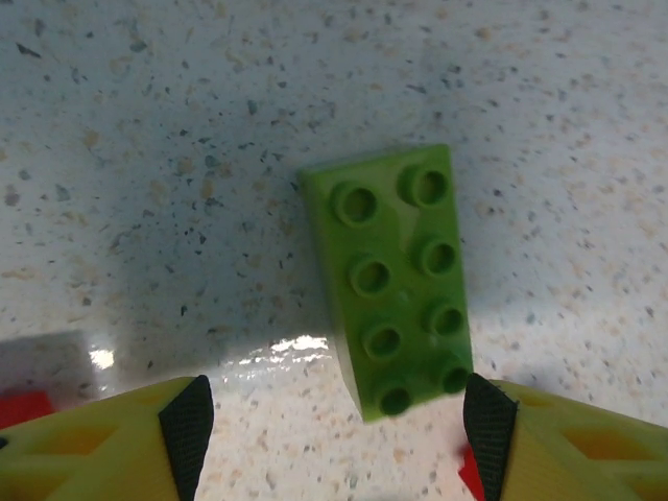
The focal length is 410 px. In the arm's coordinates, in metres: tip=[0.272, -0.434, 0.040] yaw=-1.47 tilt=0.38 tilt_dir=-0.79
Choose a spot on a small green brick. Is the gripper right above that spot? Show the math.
Small green brick: at (383, 214)
Going straight down, the gripper lands at: (316, 354)
Error right in the image: about 0.010 m
Error up in the image: about 0.042 m
Image right, in the arm's axes = (cos(yaw), sin(yaw)) = (cos(-1.47), sin(-1.47)) = (0.101, -0.995)
Image up, in the arm's axes = (-sin(yaw), cos(yaw)) = (0.995, 0.101)
Move = error right * image right + error up * image up = 0.010 * (0.101, -0.995) + 0.042 * (0.995, 0.101) = (0.043, -0.006) m
New position = tip + move = (0.272, -0.434) + (0.043, -0.006) = (0.315, -0.440) m
Length of the move = sqrt(0.043^2 + (-0.006)^2) = 0.043 m
Lined up (within 0.02 m)? 0.043 >= 0.02, so no
